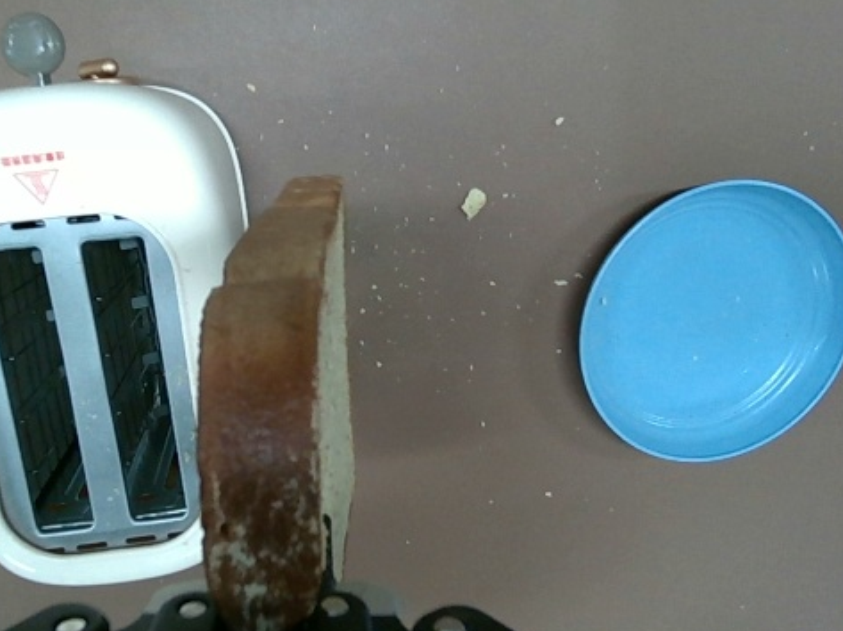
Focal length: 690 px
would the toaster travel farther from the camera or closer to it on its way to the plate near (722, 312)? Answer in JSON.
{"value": "farther"}
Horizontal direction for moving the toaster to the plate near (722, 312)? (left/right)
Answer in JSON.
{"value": "right"}
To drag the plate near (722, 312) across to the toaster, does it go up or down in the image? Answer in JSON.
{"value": "up"}
